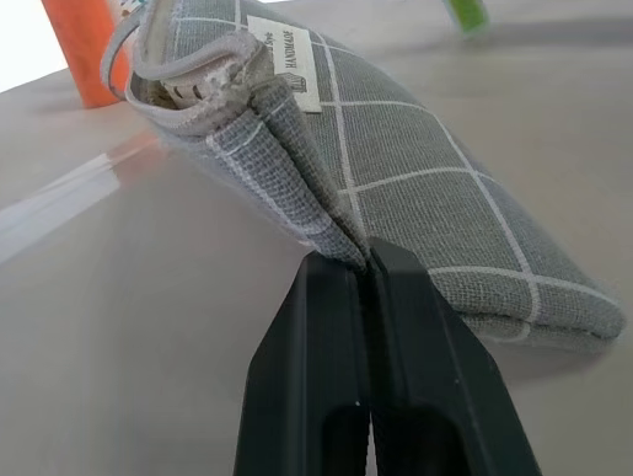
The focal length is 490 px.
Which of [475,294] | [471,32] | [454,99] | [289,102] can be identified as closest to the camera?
[289,102]

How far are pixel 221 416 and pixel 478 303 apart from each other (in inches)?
2.56

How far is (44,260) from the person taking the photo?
204 millimetres

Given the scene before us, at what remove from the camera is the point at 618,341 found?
113mm

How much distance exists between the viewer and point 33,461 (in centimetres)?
11.6

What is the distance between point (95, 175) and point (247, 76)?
0.24 metres

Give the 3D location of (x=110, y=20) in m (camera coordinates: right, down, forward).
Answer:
(-0.181, -0.191, 0.411)

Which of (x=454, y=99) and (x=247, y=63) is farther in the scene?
(x=454, y=99)

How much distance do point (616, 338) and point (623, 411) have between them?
0.02 metres

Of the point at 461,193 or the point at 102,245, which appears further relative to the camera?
the point at 102,245

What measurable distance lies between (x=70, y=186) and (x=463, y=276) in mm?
242

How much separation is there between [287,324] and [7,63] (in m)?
0.86

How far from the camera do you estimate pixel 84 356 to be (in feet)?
0.48

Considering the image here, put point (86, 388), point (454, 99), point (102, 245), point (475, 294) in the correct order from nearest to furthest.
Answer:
1. point (475, 294)
2. point (86, 388)
3. point (102, 245)
4. point (454, 99)

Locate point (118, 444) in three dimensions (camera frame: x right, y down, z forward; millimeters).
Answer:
(-47, 49, 116)

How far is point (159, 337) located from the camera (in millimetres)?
145

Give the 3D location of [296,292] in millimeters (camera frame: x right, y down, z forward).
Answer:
(-3, 8, 72)

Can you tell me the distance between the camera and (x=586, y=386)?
0.347ft

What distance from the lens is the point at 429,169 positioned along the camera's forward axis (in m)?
0.14

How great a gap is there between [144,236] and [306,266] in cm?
14.5

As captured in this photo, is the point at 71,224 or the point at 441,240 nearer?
the point at 441,240

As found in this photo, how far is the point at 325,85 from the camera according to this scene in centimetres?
16.6

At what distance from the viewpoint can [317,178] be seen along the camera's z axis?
7.1cm
